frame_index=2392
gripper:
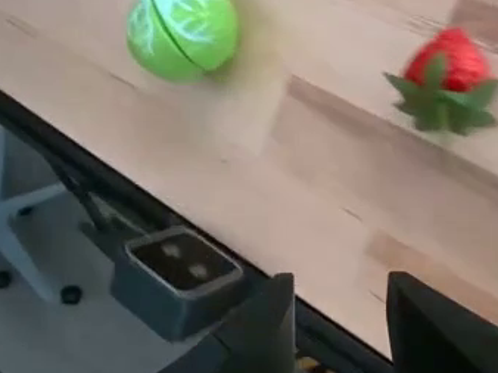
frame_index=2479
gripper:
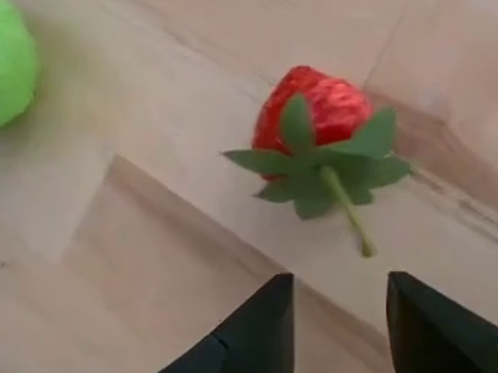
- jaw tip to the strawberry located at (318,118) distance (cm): 4.0
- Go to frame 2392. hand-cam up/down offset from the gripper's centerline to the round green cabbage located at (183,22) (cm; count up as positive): 5.9
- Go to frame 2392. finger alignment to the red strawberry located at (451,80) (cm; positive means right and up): 4.1, 3.9
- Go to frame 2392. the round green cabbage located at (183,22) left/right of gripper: left
